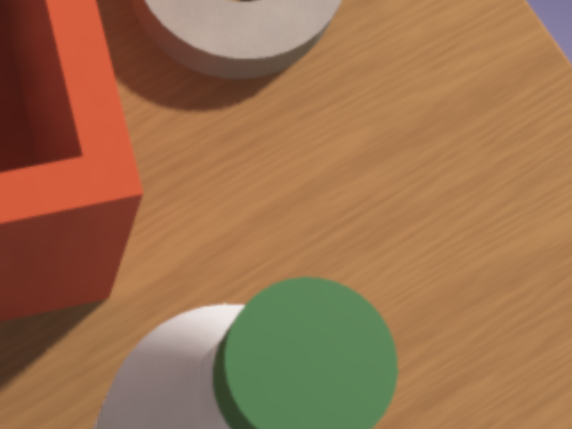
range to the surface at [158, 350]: 365 millimetres.
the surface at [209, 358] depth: 317 millimetres.
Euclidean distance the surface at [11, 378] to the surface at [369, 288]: 117 millimetres.
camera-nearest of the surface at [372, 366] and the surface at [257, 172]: The surface at [372, 366].
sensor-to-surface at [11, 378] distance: 510 millimetres.
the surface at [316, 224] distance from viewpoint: 540 millimetres.
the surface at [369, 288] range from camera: 537 millimetres.
